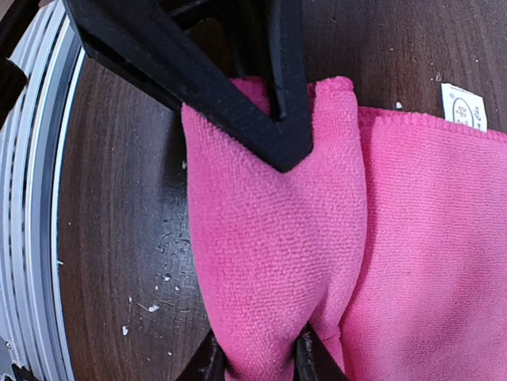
Query: How close are the fingertips to the pink towel seen at (374, 244), distance-wise? Reply in plain English.
Result: Distance from the fingertips to the pink towel seen at (374, 244): 5.5 cm.
Query: Is the white label still farther away than 2.2 cm along the line the tool tip is pointing? Reply YES or NO.
Result: YES.
Query: How much lateral travel brings the tool tip in line with the white label? Reply in plain English.
Result: With respect to the gripper tips, the lateral displacement of the white label is 9.7 cm right.
